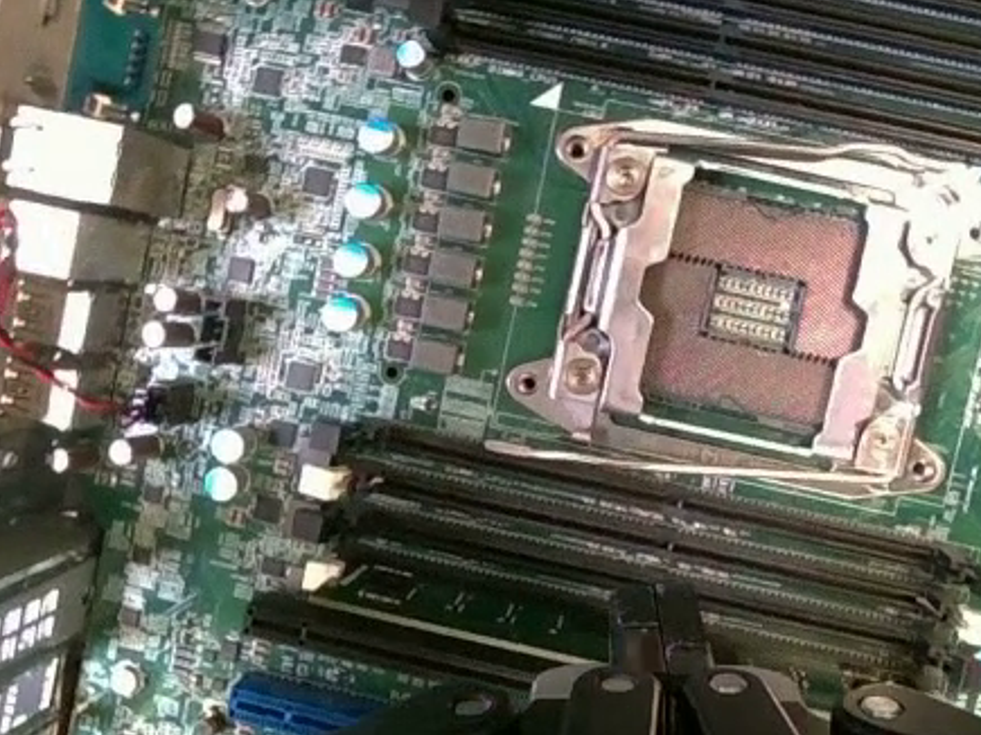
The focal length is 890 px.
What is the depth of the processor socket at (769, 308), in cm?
20.1
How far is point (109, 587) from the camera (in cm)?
21.7
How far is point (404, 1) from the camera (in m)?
0.200
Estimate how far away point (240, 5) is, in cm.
20.9
